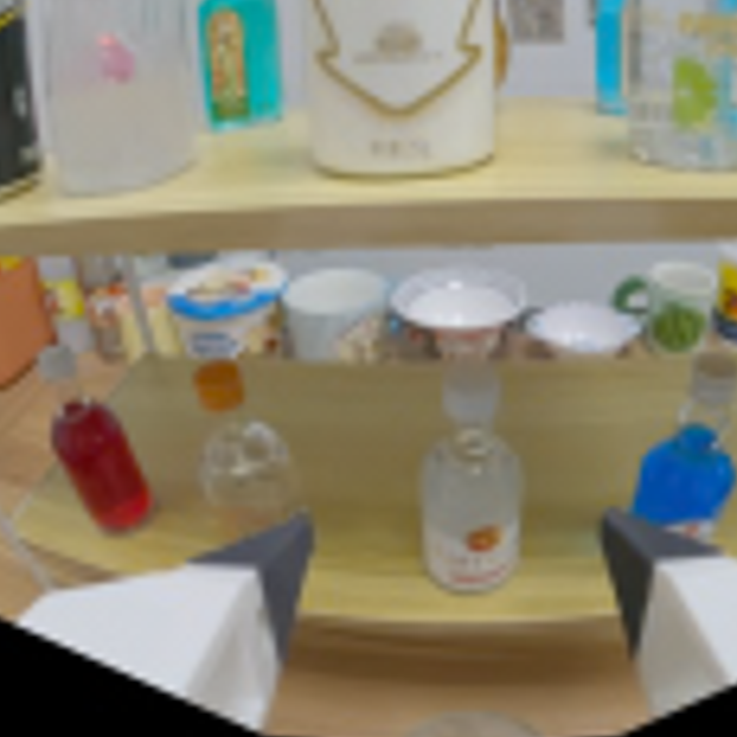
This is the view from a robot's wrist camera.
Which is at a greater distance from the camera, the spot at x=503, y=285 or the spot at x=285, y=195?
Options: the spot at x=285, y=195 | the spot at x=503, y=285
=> the spot at x=503, y=285
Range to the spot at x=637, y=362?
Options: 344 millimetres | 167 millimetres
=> 344 millimetres
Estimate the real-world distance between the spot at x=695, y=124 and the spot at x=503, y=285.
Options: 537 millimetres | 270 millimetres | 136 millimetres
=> 537 millimetres
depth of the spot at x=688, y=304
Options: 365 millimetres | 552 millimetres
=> 552 millimetres
